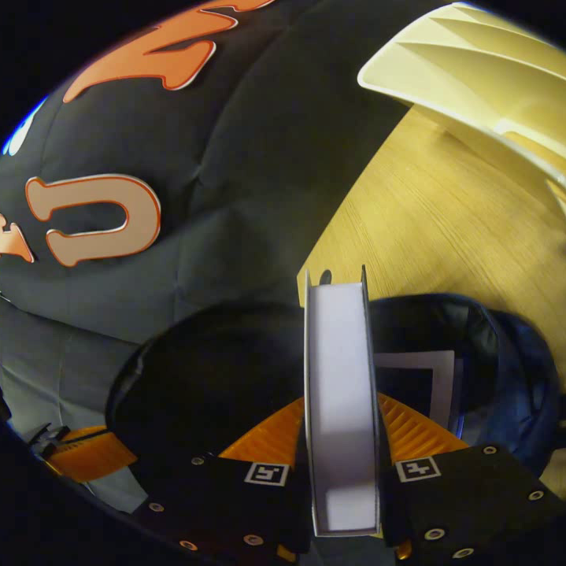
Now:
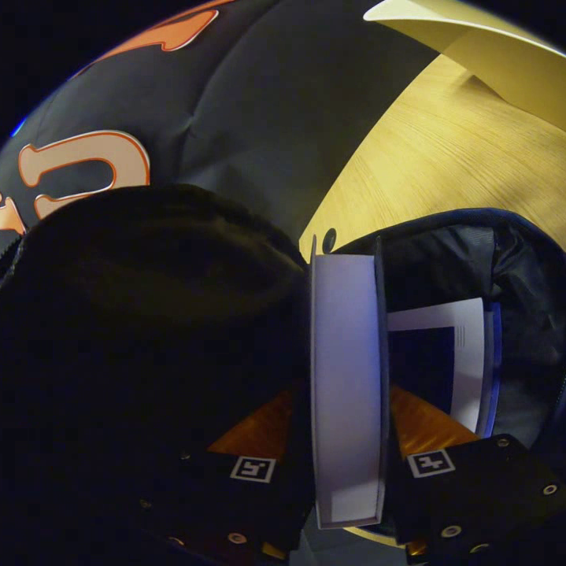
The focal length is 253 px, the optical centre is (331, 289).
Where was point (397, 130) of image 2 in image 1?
[383, 180]
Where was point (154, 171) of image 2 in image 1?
[165, 215]
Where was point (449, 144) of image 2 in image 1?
[427, 201]
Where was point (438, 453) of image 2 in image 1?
on the gripper
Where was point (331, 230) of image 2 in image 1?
[327, 271]
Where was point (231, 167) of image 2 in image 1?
[235, 212]
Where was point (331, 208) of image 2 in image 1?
[324, 248]
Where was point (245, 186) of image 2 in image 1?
[247, 230]
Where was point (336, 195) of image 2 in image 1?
[329, 237]
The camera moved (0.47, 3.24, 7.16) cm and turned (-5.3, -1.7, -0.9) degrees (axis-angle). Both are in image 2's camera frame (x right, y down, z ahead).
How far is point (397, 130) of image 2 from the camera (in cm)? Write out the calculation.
Match in image 1: (383, 180)
Lens distortion: too large to triangulate
Depth by eye ≈ 33.5 cm
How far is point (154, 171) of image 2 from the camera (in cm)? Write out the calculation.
Match in image 1: (165, 215)
Lens distortion: too large to triangulate
Depth by eye ≈ 32.3 cm
